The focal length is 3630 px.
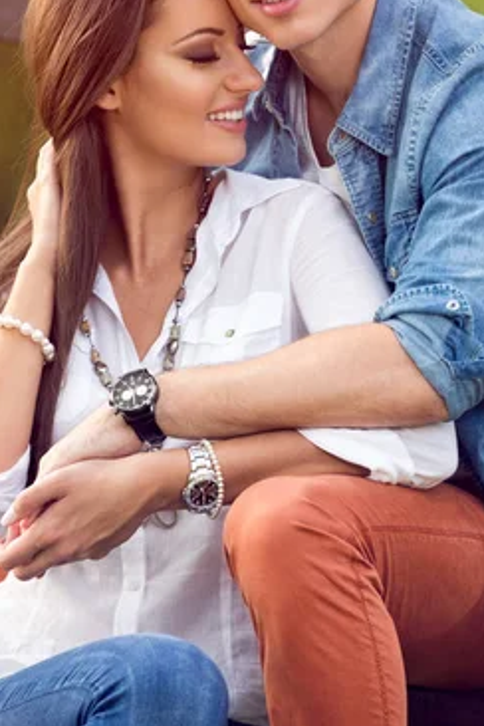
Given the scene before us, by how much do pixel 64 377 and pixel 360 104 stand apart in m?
0.68

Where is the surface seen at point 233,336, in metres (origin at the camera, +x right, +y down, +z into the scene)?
(-0.01, -0.04, 5.22)

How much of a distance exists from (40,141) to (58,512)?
1.11m

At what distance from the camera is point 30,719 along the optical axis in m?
4.49

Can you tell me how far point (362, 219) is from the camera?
5.49m

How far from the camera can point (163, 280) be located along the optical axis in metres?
5.41

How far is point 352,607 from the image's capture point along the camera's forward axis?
4.38 meters

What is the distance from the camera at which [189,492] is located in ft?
15.7

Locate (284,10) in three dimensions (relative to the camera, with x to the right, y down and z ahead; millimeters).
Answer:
(66, -542, 5590)

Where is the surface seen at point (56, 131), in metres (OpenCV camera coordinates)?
(-0.28, -0.35, 5.50)

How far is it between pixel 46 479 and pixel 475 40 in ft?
3.57

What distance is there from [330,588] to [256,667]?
21.1 inches

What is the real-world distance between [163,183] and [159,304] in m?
0.26

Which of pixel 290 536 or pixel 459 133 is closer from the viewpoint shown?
pixel 290 536

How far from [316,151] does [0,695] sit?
1571 mm

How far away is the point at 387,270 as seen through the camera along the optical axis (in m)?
5.39

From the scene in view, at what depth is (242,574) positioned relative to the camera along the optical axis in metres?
4.47

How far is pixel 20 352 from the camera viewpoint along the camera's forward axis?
202 inches

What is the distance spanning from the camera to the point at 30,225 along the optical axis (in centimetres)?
566

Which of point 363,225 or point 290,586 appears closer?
point 290,586

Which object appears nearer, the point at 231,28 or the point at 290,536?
the point at 290,536
